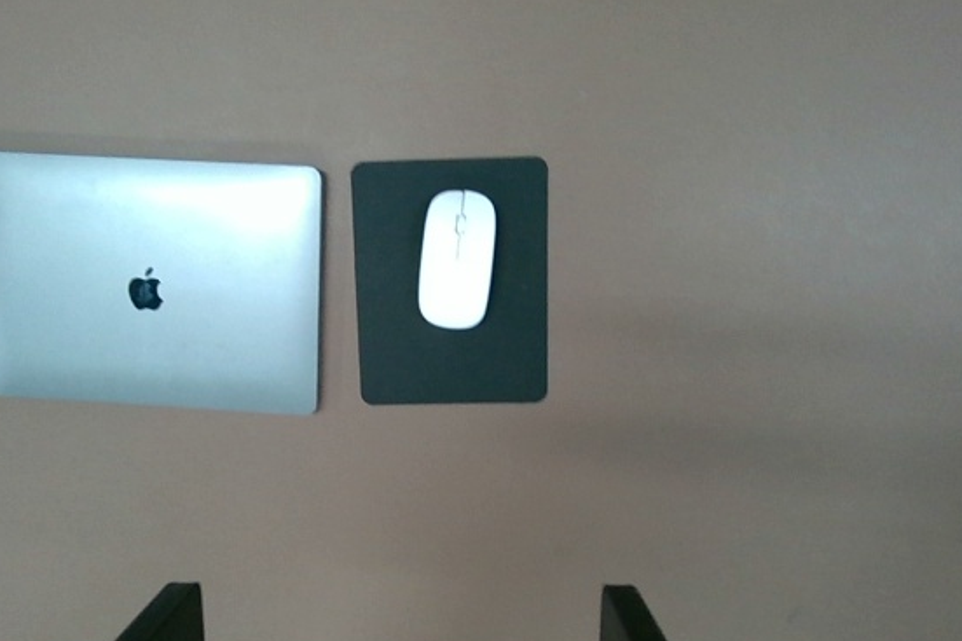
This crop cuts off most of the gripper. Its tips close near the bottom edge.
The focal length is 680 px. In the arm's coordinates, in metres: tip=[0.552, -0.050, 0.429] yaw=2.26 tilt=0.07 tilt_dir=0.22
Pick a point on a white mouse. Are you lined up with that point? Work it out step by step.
White mouse: pixel (460, 233)
Spot straight below the gripper: (448, 359)
Offset right in the image ≈ 0.012 m
Offset up in the image ≈ 0.108 m
Image right, in the arm's axes = (cos(yaw), sin(yaw)) = (cos(2.26), sin(2.26)) = (-0.636, 0.772)
Image up, in the arm's axes = (-sin(yaw), cos(yaw)) = (-0.772, -0.636)
Move = offset right · image right + offset up · image up = 0.012 · (-0.636, 0.772) + 0.108 · (-0.772, -0.636) = (-0.091, -0.059) m
Target = tip + move = (0.552, -0.050) + (-0.091, -0.059) = (0.461, -0.109) m
Distance to move = √((-0.091)² + (-0.059)²) = 0.108 m
Lined up (within 0.02 m)? 0.108 ≥ 0.02, so no
